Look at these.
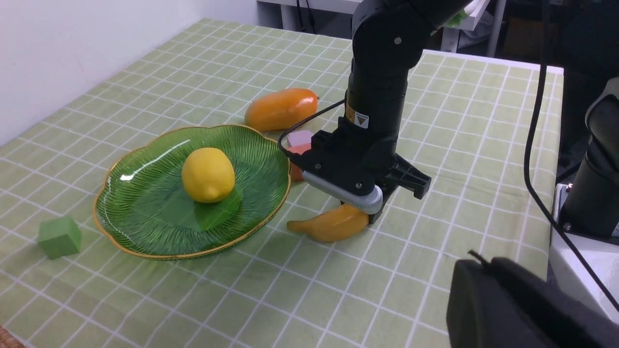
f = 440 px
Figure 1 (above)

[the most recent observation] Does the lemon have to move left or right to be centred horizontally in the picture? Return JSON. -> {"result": "right"}
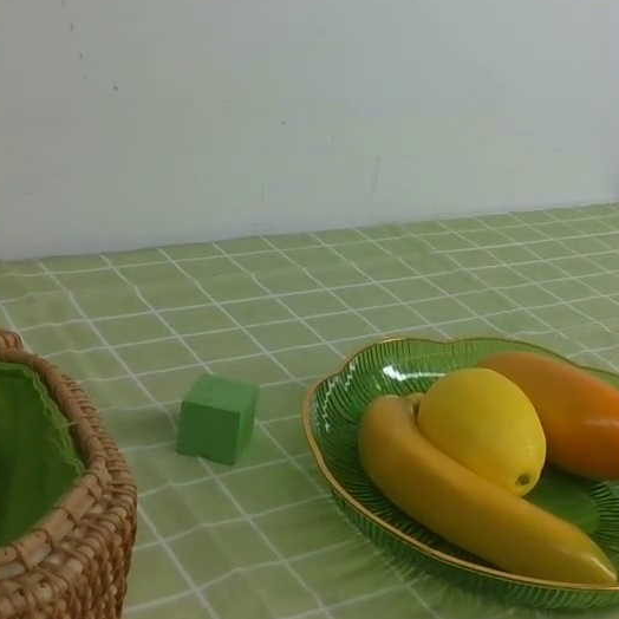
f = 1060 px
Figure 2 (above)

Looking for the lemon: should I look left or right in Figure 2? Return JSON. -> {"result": "right"}
